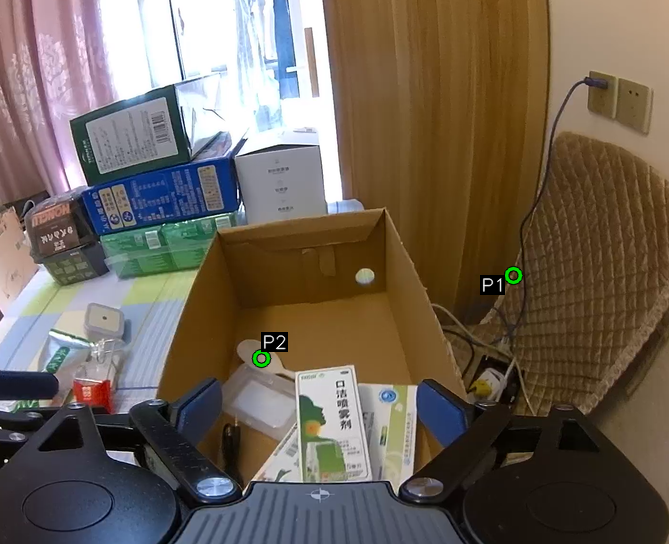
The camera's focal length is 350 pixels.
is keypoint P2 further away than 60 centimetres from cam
no
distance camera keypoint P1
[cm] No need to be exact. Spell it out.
seventy-nine centimetres
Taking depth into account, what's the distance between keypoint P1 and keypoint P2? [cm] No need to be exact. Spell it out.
sixty-five centimetres
